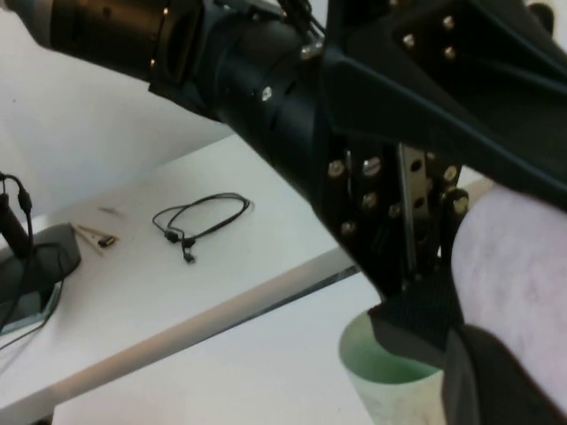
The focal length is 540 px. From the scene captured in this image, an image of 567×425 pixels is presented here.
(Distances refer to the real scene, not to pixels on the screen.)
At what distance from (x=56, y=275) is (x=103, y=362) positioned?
244 millimetres

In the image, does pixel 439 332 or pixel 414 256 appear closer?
pixel 439 332

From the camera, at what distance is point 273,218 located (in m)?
0.754

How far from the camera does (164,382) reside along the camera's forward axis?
1.699 ft

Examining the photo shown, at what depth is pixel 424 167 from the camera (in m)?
0.191

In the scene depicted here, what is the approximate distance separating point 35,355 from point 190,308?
19.3 cm

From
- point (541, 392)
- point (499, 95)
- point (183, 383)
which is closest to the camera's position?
point (541, 392)

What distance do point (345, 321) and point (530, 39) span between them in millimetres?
397

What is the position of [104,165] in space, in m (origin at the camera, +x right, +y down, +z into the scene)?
(-0.381, -0.127, 1.163)

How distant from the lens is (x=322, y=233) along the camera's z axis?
675mm

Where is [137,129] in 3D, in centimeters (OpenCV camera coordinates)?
(-30.7, -20.1, 114.9)

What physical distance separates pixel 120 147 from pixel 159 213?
32.7cm

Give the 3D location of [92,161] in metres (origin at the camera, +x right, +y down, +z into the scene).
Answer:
(-0.404, -0.134, 1.154)

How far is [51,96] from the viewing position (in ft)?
3.533

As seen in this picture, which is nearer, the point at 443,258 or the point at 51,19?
the point at 443,258

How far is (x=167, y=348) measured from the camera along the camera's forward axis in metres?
0.607

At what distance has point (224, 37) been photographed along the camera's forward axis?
255 millimetres

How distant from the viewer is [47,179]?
45.19 inches

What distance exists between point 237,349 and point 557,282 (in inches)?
17.30

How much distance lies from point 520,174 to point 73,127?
1122 mm

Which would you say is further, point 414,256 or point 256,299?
point 256,299

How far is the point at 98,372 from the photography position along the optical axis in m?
0.589

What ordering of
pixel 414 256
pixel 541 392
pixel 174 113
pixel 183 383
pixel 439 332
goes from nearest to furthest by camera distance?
1. pixel 541 392
2. pixel 439 332
3. pixel 414 256
4. pixel 183 383
5. pixel 174 113
